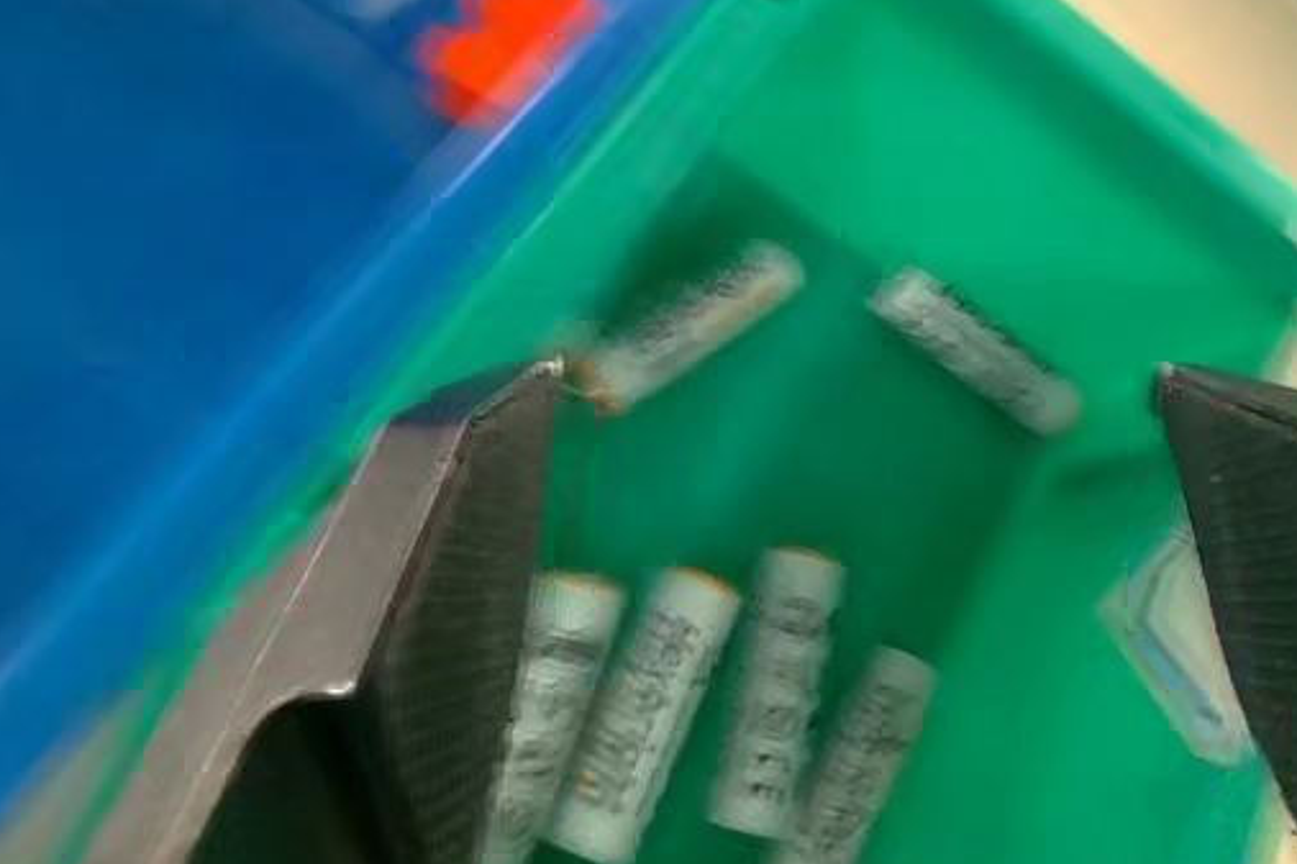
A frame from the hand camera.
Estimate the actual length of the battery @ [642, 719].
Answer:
approx. 5.3 cm
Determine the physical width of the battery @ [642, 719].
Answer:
approx. 1.7 cm
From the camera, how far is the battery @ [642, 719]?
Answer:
approx. 17.8 cm
